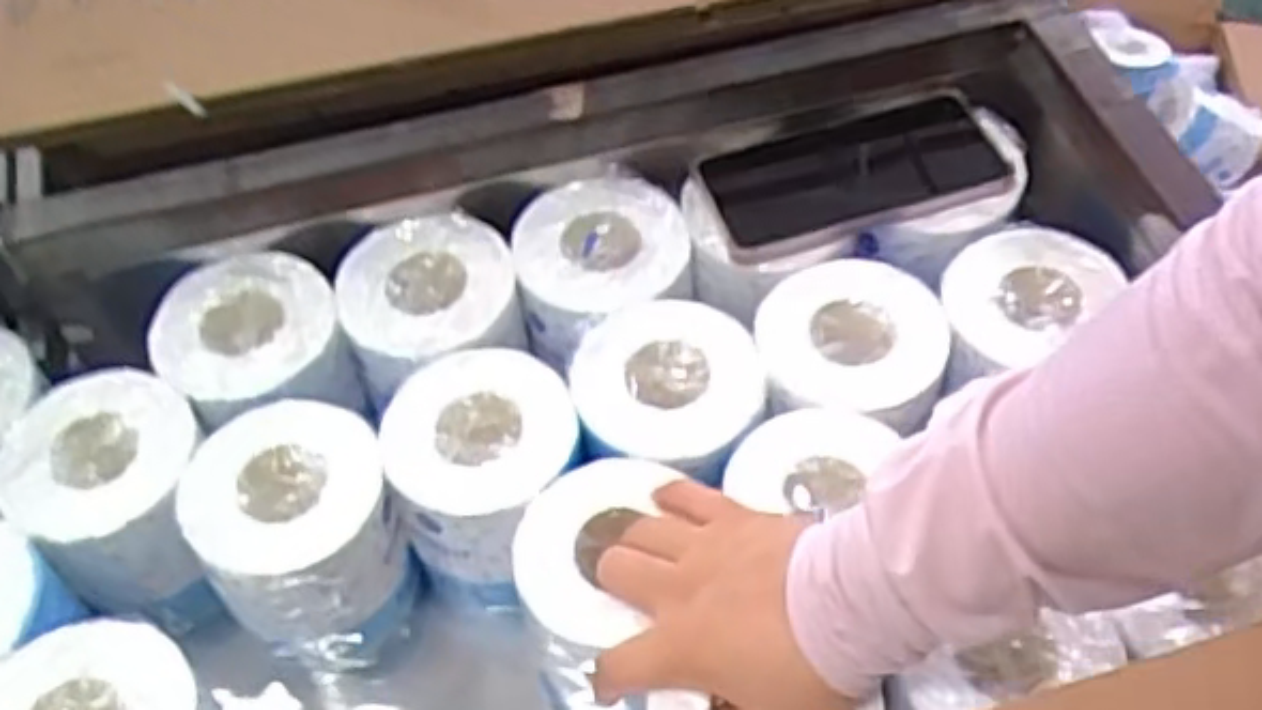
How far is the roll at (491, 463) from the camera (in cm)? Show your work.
Edge pixels: (482, 349), (483, 605)
Actual span ≈ 13.3 cm
Apparent span = √((483 − 482)² + (605 − 349)²) = 256 px
Focal length ≈ 1220 px
Depth = focal length × actual span ÷ apparent span = 1220 × 13.3 ÷ 256 = 63.4 cm
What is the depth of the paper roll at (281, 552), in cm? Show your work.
Edge pixels: (305, 399), (305, 664)
Actual span ≈ 13.2 cm
Apparent span = 664 − 399 = 265 px
Depth = focal length × actual span ÷ apparent span = 1220 × 13.2 ÷ 265 = 60.8 cm
